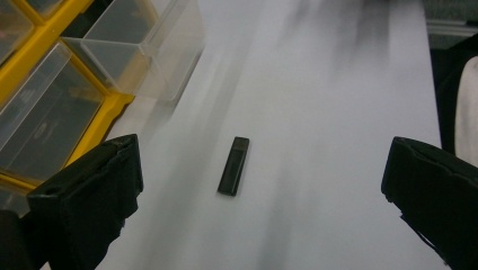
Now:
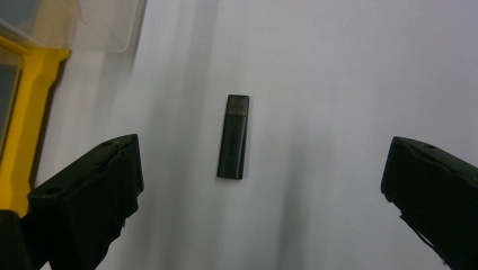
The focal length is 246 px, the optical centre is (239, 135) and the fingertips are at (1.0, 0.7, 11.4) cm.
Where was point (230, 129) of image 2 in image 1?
[232, 159]
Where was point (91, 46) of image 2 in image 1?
[150, 94]
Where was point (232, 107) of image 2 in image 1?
[236, 145]
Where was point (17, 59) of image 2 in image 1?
[101, 97]
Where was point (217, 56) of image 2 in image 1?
[231, 113]
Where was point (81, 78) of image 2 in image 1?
[135, 116]
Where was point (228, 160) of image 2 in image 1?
[227, 179]
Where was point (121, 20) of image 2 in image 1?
[174, 81]
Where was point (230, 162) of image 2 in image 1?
[228, 181]
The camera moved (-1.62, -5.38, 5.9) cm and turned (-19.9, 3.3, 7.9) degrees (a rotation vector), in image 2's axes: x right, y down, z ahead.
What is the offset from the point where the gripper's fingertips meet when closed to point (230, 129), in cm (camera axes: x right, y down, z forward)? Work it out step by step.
In image 1: (232, 159)
Lens distortion: small
Without the rotation = (232, 159) rotated by (19.9, -3.3, -7.9) degrees = (215, 74)
Parallax in y = 74 - 129 = -55 px
Pixels from centre = 74 - 135 = -61 px
Depth = (focal length × move down - pixels from centre × move ahead) / parallax = (246 × (-5.38) - (-61) × 5.9) / (-55) = (-1323.48 - (-359.9)) / (-55) = -963.58 / (-55) = 17.5 cm
Right of the camera = (x - centre x) × depth / focal length = (230 - 239) × 17.5 / 246 = -0.6 cm
Down from the camera = (y - centre y) × depth / focal length = (129 - 135) × 17.5 / 246 = -0.4 cm
From the fingertips = (right, down, depth) - fingertips = (-0.6, -0.4, 17.5) - (1.0, 0.7, 11.4) = (-1.6, -1.1, 6.1) cm
Would the fingertips close on that exact spot? no
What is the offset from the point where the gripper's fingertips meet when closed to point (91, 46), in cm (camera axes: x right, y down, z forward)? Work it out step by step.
In image 1: (150, 94)
Lens distortion: small
Without the rotation = (150, 94) rotated by (19.9, -3.3, -7.9) degrees = (109, 11)
Parallax in y = 11 - 46 = -35 px
Pixels from centre = 11 - 135 = -124 px
Depth = (focal length × move down - pixels from centre × move ahead) / parallax = (246 × (-5.38) - (-124) × 5.9) / (-35) = (-1323.48 - (-731.6)) / (-35) = -591.88 / (-35) = 16.9 cm
Right of the camera = (x - centre x) × depth / focal length = (91 - 239) × 16.9 / 246 = -10.2 cm
Down from the camera = (y - centre y) × depth / focal length = (46 - 135) × 16.9 / 246 = -6.1 cm
From the fingertips = (right, down, depth) - fingertips = (-10.2, -6.1, 16.9) - (1.0, 0.7, 11.4) = (-11.2, -6.8, 5.5) cm
Would the fingertips close on that exact spot? no
